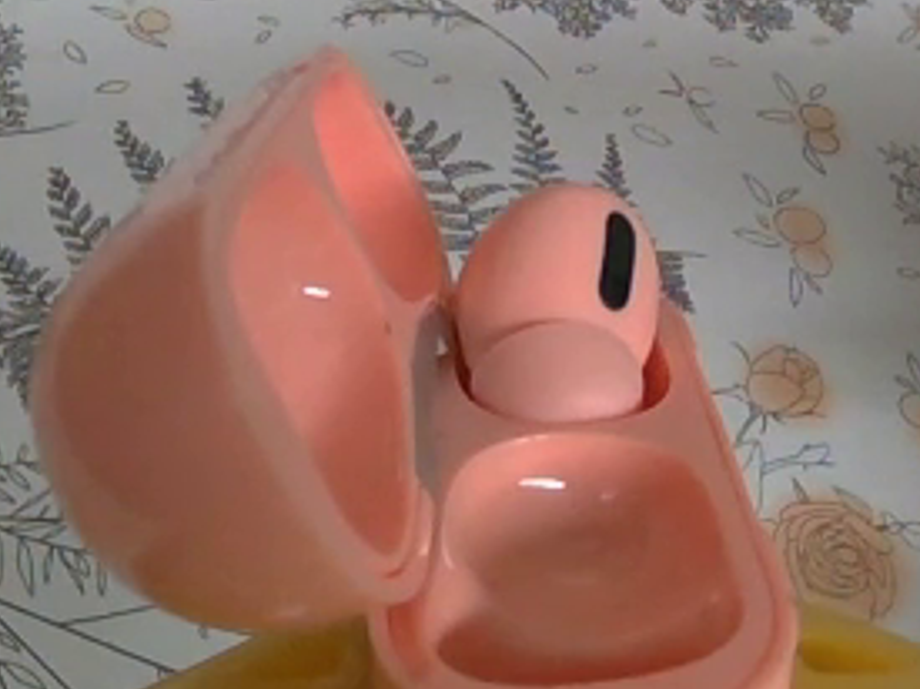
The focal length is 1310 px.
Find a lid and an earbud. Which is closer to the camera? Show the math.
Lid: at (235, 356), depth ≈ 6.2 cm
Earbud: at (560, 285), depth ≈ 8.9 cm
Depths: 6.2 < 8.9
Closer: lid
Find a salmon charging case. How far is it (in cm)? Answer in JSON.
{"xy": [272, 446], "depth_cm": 6.2}
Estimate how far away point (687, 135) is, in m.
0.318
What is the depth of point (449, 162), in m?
0.293
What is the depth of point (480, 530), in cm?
7.4
